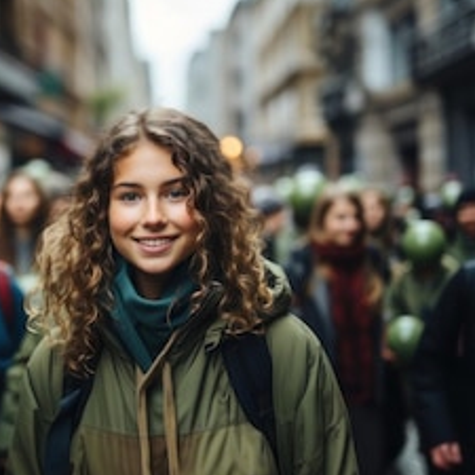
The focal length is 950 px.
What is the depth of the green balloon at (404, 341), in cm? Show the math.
Opposite edges: (405, 314), (405, 362)
Actual size ≈ 26.9 cm
Apparent size = 362 - 314 = 48 px
Depth = focal length * actual size / apparent size = 950 * 26.9 / 48 = 532.4 cm
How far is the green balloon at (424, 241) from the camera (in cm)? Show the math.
Opposite edges: (400, 241), (447, 241)
Actual size ≈ 28.4 cm
Apparent size = 447 - 400 = 47 px
Depth = focal length * actual size / apparent size = 950 * 28.4 / 47 = 574.0 cm
